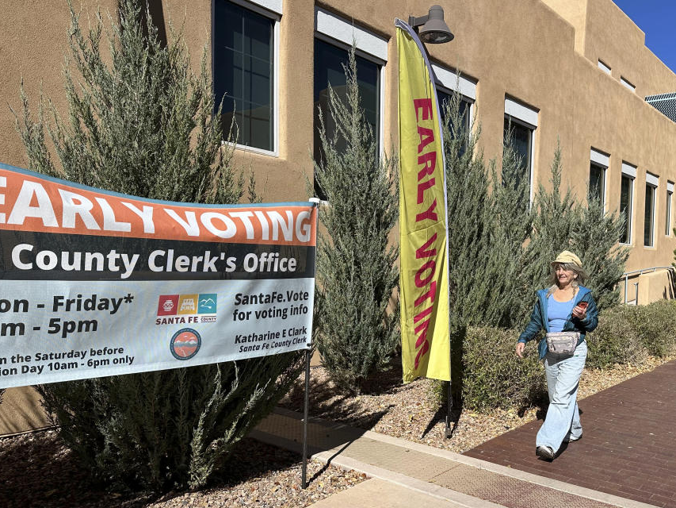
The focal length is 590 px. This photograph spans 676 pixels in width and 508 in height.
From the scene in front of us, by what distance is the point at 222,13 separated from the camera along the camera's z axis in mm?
7447

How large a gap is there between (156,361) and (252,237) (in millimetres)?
975

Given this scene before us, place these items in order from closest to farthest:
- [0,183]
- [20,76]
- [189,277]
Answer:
[0,183], [189,277], [20,76]

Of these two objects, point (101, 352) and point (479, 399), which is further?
point (479, 399)

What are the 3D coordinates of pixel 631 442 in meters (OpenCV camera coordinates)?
(2.79, 1.79, 5.57)

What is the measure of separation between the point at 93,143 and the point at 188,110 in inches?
25.8

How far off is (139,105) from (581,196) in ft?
47.4

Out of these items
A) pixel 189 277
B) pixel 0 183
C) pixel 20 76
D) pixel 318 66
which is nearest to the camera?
pixel 0 183

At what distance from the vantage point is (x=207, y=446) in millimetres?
4081

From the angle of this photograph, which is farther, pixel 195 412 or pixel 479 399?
pixel 479 399

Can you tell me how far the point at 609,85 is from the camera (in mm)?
17657

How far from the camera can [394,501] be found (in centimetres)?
403

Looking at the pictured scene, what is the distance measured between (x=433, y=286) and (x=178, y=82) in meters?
2.67

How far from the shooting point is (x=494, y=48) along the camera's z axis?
12.4 metres

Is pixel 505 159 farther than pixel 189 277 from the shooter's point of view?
Yes

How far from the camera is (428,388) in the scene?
733 cm

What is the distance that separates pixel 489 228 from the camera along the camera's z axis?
8273mm

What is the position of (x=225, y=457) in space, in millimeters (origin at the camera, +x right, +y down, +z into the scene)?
(-810, 1464, 4248)

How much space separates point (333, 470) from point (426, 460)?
2.68ft

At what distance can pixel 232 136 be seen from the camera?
738 cm

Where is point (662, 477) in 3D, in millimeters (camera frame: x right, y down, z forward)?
(2588, 1781, 4670)

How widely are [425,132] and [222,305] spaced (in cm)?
249

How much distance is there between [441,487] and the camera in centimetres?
428
